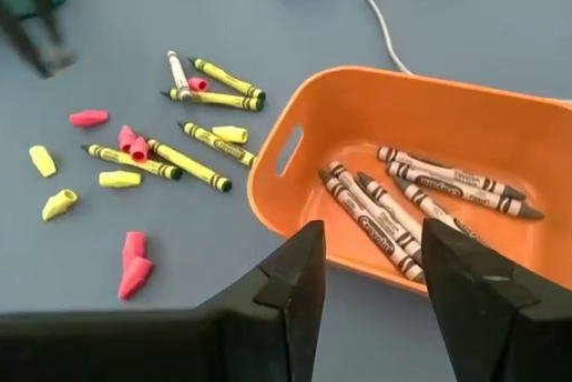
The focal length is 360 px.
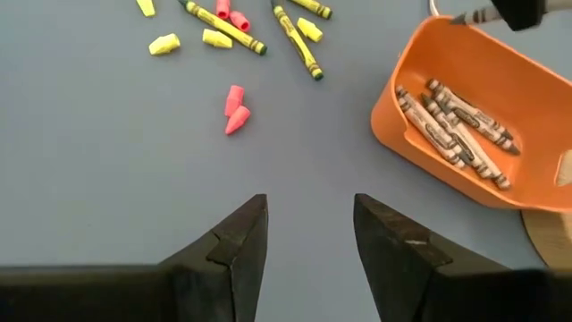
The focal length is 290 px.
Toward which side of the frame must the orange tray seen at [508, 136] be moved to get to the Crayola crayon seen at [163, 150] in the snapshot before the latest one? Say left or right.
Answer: left
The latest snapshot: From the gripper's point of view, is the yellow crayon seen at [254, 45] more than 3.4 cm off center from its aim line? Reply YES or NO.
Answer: YES
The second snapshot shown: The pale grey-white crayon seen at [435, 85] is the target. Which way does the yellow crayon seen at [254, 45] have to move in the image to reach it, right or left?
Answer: right
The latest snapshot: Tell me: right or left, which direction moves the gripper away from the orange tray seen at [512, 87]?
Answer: left
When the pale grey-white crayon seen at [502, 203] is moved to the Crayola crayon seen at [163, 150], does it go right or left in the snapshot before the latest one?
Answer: left
